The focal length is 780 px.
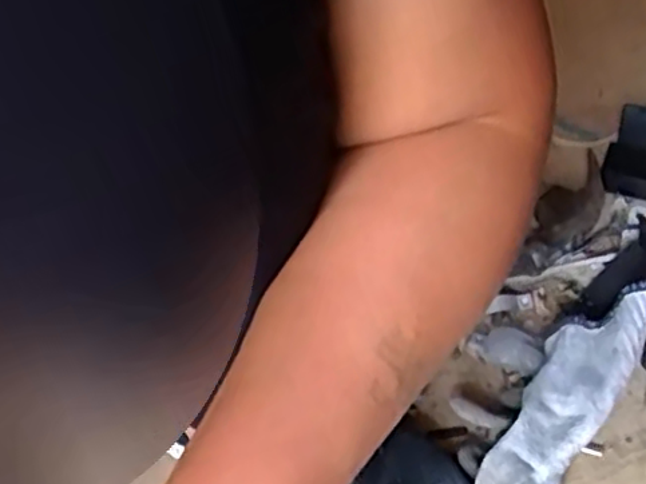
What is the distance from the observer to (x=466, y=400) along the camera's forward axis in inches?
20.68

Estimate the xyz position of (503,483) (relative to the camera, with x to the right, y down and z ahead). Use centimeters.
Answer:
(11.4, 15.1, 46.5)

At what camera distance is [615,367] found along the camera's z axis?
489 millimetres

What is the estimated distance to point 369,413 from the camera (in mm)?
240

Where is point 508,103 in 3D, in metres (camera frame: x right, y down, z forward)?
(0.064, -0.046, 0.274)

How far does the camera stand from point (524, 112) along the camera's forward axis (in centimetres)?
27.9

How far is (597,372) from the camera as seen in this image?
1.626ft

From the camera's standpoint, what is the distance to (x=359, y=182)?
0.889 ft

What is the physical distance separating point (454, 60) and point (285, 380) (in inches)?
4.53

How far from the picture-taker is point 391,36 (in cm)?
24.6

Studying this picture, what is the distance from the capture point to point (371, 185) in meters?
0.268

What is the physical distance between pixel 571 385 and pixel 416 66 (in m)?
0.312

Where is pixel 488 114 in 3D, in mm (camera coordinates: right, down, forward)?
(57, -42, 274)

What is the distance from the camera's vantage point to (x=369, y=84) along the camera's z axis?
0.853ft
